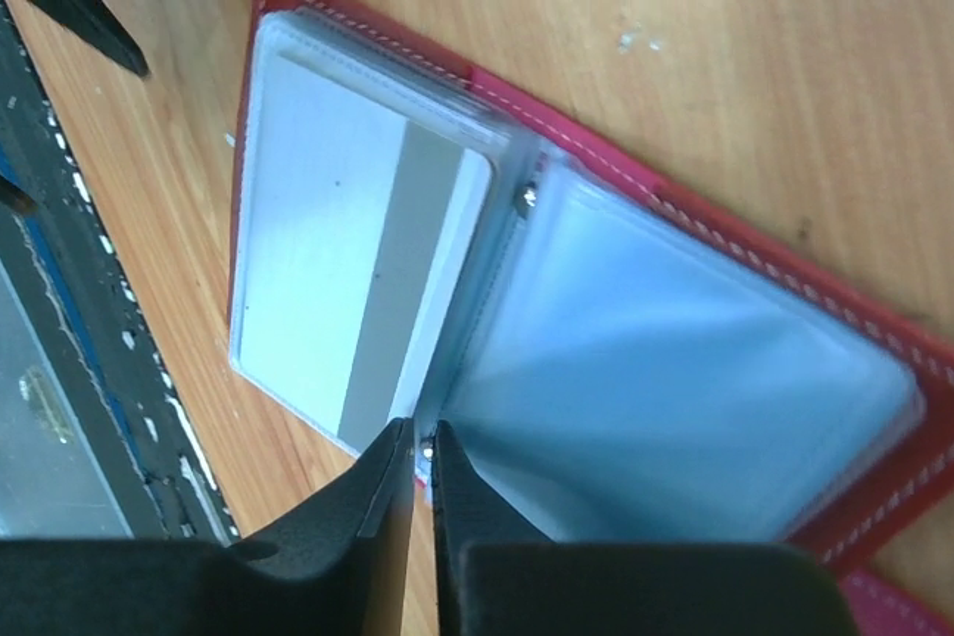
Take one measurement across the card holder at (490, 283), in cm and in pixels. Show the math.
Physical size ≈ 14.5 cm
Edges: (238, 155), (887, 536)
Apparent size = √((887 − 238)² + (536 − 155)²) = 753 px
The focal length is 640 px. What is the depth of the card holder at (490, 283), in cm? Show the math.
Depth = focal length × physical size / apparent size = 640 × 14.5 / 753 = 12.3 cm
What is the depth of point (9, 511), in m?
0.547
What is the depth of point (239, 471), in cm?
24.6
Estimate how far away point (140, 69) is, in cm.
15.9
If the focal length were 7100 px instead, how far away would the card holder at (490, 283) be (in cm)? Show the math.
Depth = focal length × physical size / apparent size = 7100 × 14.5 / 753 = 136.7 cm
